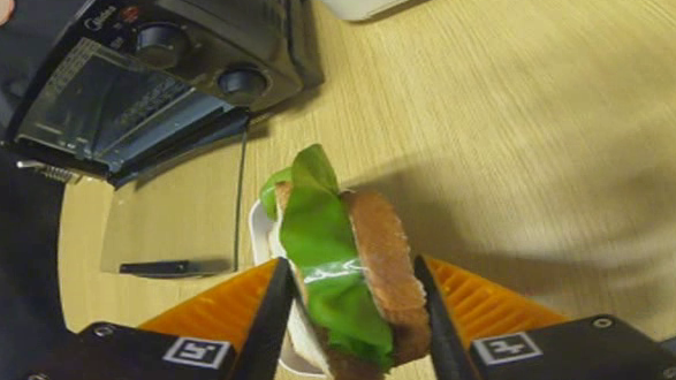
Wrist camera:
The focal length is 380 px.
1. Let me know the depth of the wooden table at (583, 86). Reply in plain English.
Somewhere near 7.0 inches.
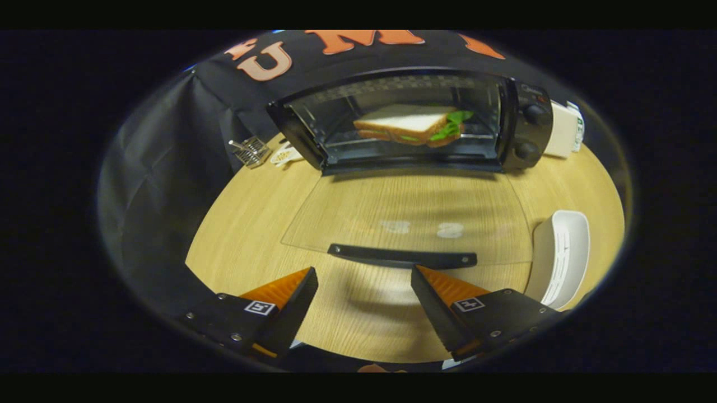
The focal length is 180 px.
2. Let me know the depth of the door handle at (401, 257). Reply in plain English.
Somewhere near 7.9 inches.
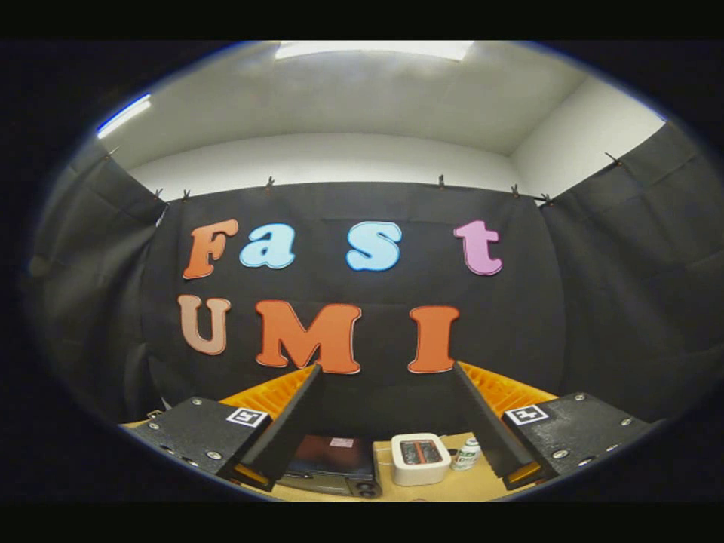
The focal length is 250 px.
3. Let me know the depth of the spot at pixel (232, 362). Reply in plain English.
Somewhere near 30.0 inches.
